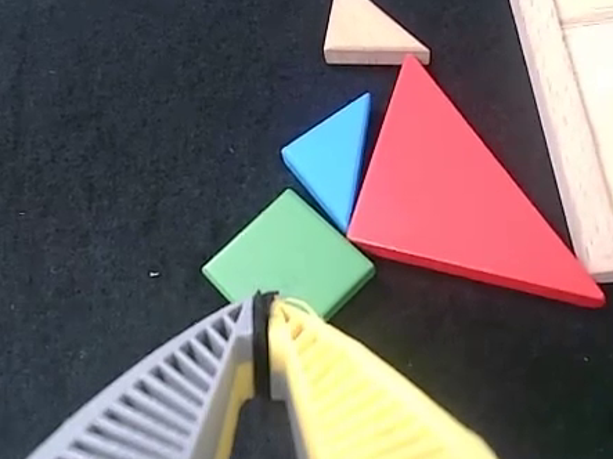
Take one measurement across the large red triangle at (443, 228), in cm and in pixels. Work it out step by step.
Physical span ≈ 3.7 cm
Edges: (403, 261), (510, 176)
Apparent span = √((510 − 403)² + (261 − 176)²) = 137 px
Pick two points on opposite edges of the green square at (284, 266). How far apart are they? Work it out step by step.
Physical span ≈ 3.3 cm
Edges: (247, 228), (331, 313)
Apparent span = √((331 − 247)² + (313 − 228)²) = 120 px
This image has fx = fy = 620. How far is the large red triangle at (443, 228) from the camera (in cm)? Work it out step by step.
Distance = focal length × physical span ÷ apparent span = 620 × 3.7 ÷ 137 = 16.7 cm
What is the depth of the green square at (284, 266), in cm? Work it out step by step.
Distance = focal length × physical span ÷ apparent span = 620 × 3.3 ÷ 120 = 17.1 cm
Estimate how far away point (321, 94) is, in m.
0.198
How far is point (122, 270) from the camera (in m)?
0.186
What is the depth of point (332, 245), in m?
0.168
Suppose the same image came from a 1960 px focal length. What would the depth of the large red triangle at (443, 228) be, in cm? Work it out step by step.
Distance = focal length × physical span ÷ apparent span = 1960 × 3.7 ÷ 137 = 52.9 cm
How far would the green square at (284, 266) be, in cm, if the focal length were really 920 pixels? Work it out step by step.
Distance = focal length × physical span ÷ apparent span = 920 × 3.3 ÷ 120 = 25.3 cm
